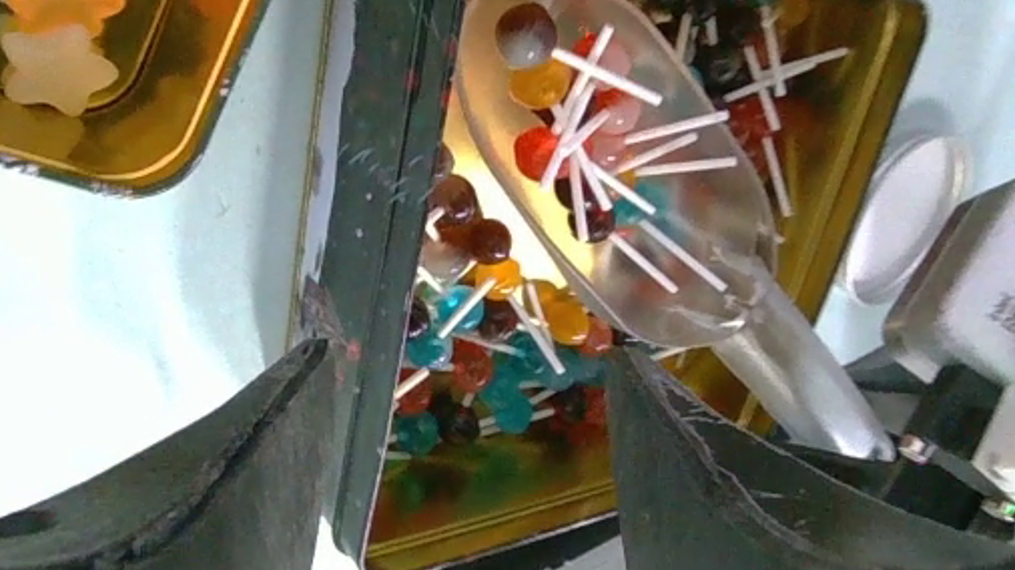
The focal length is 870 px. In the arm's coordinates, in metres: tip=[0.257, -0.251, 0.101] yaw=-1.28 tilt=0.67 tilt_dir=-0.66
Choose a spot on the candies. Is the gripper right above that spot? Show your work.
Candies: pixel (490, 362)
Going straight down, the gripper lands at: (264, 172)
Offset right in the picture ≈ 0.062 m
Offset up in the picture ≈ -0.077 m
Picture right, in the arm's axes = (cos(yaw), sin(yaw)) = (cos(-1.28), sin(-1.28)) = (0.287, -0.958)
Picture up, in the arm's axes = (-sin(yaw), cos(yaw)) = (0.958, 0.287)
Move = offset right · picture right + offset up · picture up = 0.062 · (0.287, -0.958) + (-0.077) · (0.958, 0.287) = (-0.056, -0.081) m
New position = tip + move = (0.257, -0.251) + (-0.056, -0.081) = (0.201, -0.332) m
Distance to move = √((-0.056)² + (-0.081)²) = 0.098 m
Lined up (within 0.02 m)? 0.098 ≥ 0.02, so no
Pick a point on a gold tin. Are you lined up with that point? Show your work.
Gold tin: pixel (370, 177)
Going straight down, the gripper lands at: (264, 172)
Offset right in the picture ≈ 0.015 m
Offset up in the picture ≈ 0.007 m
Picture right, in the arm's axes = (cos(yaw), sin(yaw)) = (cos(-1.28), sin(-1.28)) = (0.287, -0.958)
Picture up, in the arm's axes = (-sin(yaw), cos(yaw)) = (0.958, 0.287)
Move = offset right · picture right + offset up · picture up = 0.015 · (0.287, -0.958) + 0.007 · (0.958, 0.287) = (0.011, -0.012) m
New position = tip + move = (0.257, -0.251) + (0.011, -0.012) = (0.268, -0.263) m
Distance to move = √(0.011² + (-0.012)²) = 0.016 m
Lined up (within 0.02 m)? 0.016 < 0.02, so yes
